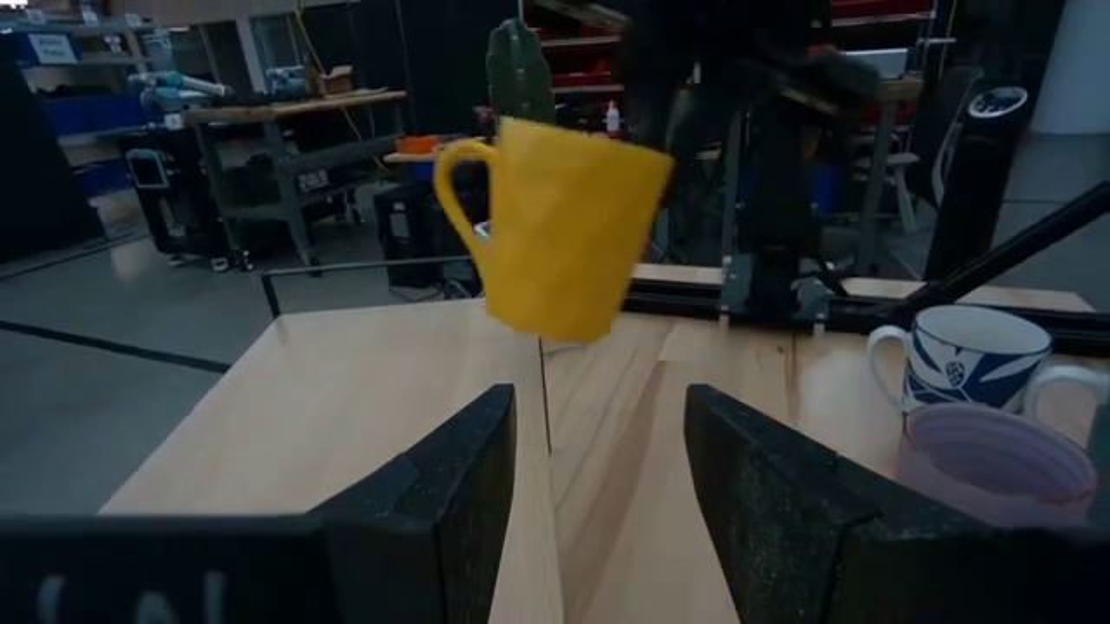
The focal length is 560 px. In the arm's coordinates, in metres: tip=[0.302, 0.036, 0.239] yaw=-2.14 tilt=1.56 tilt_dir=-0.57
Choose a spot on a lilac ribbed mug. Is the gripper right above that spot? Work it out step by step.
Lilac ribbed mug: at (984, 460)
Going straight down, the gripper lands: below the picture
Offset right in the picture ≈ 0.237 m
Offset up in the picture ≈ 0.183 m
Picture right, in the arm's axes = (cos(yaw), sin(yaw)) = (cos(-2.14), sin(-2.14)) = (-0.539, -0.842)
Picture up, in the arm's axes = (-sin(yaw), cos(yaw)) = (0.842, -0.539)
Move = offset right * picture right + offset up * picture up = 0.237 * (-0.539, -0.842) + 0.183 * (0.842, -0.539) = (0.026, -0.298) m
New position = tip + move = (0.302, 0.036) + (0.026, -0.298) = (0.328, -0.262) m
Distance to move = sqrt(0.026^2 + (-0.298)^2) = 0.299 m
Lined up (within 0.02 m)? 0.299 >= 0.02, so no
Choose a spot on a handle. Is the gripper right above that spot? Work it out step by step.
Handle: at (888, 331)
Going straight down, the gripper lands: below the picture
Offset right in the picture ≈ 0.253 m
Offset up in the picture ≈ 0.322 m
Picture right, in the arm's axes = (cos(yaw), sin(yaw)) = (cos(-2.14), sin(-2.14)) = (-0.539, -0.842)
Picture up, in the arm's axes = (-sin(yaw), cos(yaw)) = (0.842, -0.539)
Move = offset right * picture right + offset up * picture up = 0.253 * (-0.539, -0.842) + 0.322 * (0.842, -0.539) = (0.135, -0.387) m
New position = tip + move = (0.302, 0.036) + (0.135, -0.387) = (0.437, -0.351) m
Distance to move = sqrt(0.135^2 + (-0.387)^2) = 0.410 m
Lined up (within 0.02 m)? 0.410 >= 0.02, so no
